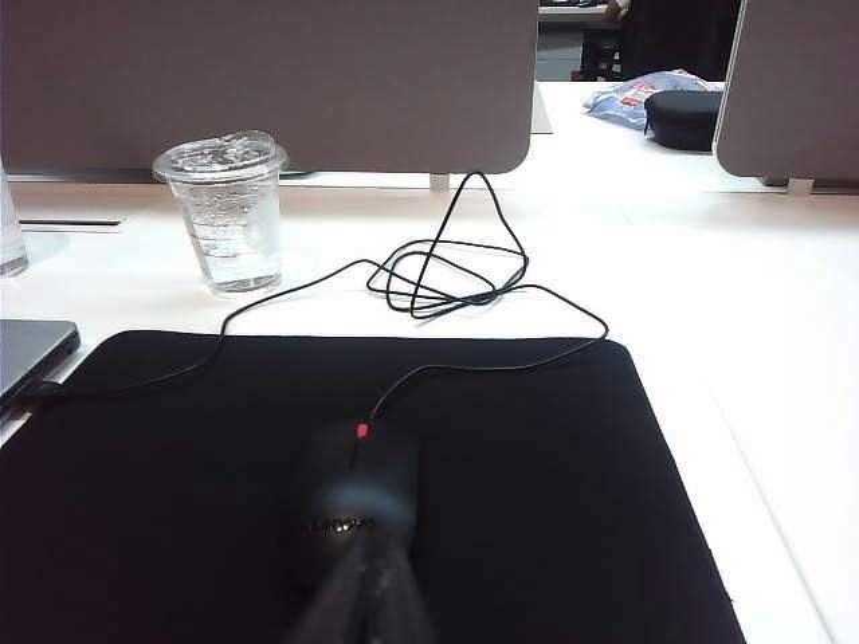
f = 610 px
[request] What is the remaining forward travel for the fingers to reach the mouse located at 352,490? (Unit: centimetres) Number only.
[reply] 12.1
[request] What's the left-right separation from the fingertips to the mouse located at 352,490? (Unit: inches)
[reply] left 1.2
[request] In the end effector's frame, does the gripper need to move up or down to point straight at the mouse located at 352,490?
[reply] down
